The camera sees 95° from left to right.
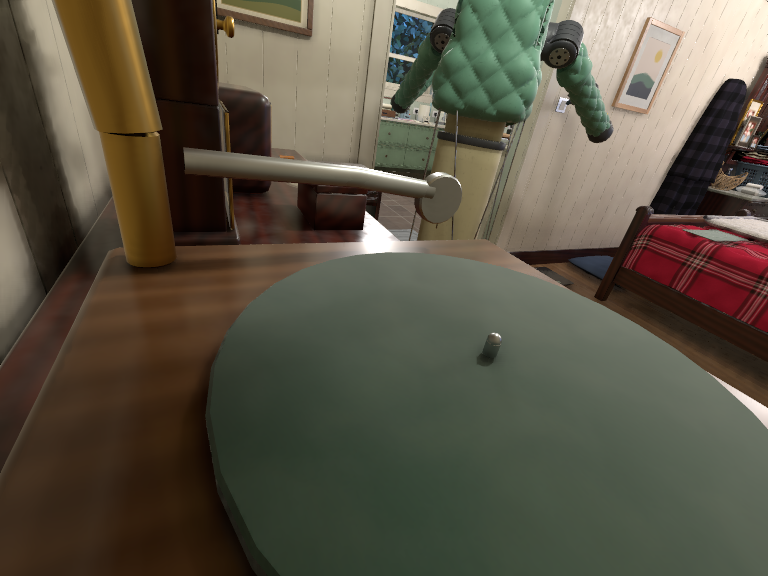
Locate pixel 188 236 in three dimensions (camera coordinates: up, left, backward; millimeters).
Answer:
(64, 244, -438)

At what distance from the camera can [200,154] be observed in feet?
0.692

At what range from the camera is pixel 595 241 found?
3.254 m

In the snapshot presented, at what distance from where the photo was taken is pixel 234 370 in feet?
0.454

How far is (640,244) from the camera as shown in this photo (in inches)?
91.35

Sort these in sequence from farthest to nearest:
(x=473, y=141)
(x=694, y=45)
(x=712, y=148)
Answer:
(x=712, y=148) > (x=694, y=45) > (x=473, y=141)

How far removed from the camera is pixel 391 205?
4036 mm

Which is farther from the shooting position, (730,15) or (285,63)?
(730,15)

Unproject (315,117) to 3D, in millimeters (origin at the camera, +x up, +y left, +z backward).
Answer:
(857, 344, -1766)

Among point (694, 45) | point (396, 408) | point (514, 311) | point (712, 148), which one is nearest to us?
point (396, 408)

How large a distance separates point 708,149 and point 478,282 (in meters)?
4.014

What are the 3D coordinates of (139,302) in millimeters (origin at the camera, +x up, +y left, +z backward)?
(-8, 132, -190)

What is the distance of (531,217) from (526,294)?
2.782m

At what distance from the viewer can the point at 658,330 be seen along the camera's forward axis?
90.60 inches

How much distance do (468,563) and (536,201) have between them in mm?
2932

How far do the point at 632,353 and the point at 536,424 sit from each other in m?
0.097

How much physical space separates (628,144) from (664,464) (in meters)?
3.463

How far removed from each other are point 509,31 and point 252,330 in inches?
58.46

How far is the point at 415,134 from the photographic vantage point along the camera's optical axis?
4496 mm

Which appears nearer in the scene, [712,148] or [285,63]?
[285,63]

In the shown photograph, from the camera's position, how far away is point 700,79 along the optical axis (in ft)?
9.103

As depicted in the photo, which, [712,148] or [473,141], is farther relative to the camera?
[712,148]

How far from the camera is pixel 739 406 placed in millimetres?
166
